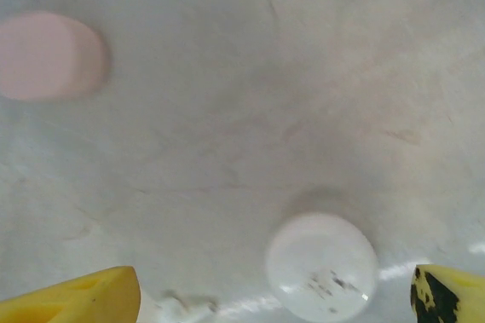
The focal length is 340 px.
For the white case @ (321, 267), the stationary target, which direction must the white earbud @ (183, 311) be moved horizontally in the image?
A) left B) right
B)
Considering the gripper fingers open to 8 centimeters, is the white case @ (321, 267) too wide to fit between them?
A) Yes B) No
B)
